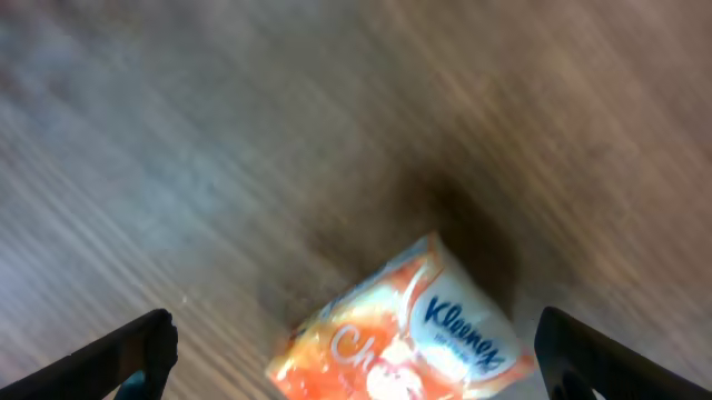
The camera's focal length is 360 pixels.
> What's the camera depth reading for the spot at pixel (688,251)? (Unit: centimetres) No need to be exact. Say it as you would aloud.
Twelve centimetres
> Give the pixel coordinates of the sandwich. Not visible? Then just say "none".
none
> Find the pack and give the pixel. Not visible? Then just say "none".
(402,332)
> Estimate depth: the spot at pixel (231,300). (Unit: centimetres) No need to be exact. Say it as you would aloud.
Fifteen centimetres
